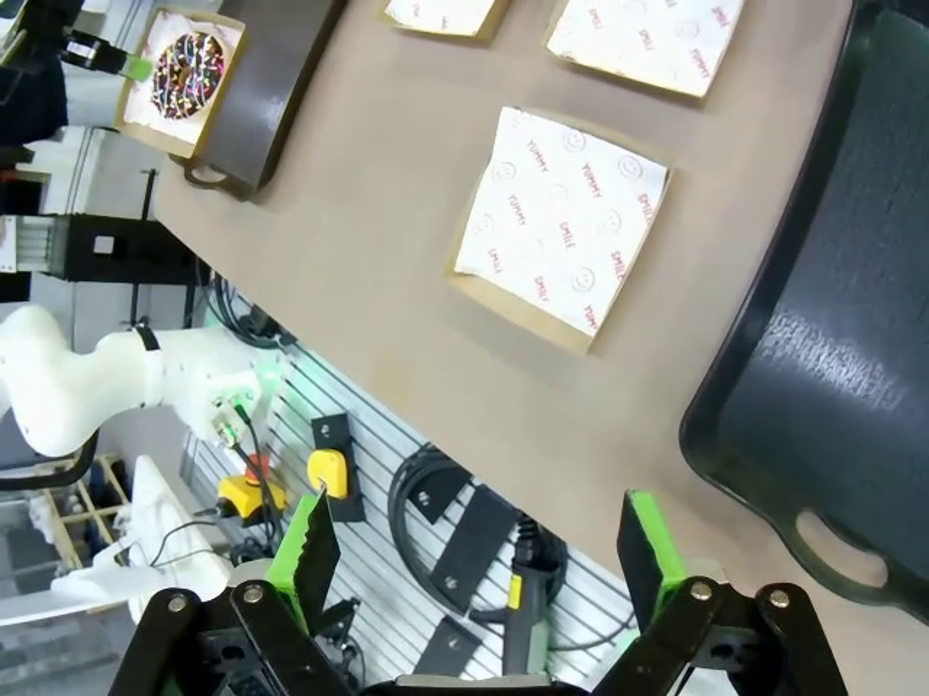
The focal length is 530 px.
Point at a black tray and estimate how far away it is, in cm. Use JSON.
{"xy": [807, 413], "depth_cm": 28.4}
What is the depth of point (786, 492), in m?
0.291
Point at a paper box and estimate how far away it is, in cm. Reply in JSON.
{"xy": [566, 203], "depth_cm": 36.9}
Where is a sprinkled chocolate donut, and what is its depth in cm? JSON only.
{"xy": [192, 64], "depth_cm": 41.3}
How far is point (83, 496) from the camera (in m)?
2.495
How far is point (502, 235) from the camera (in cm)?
39.6
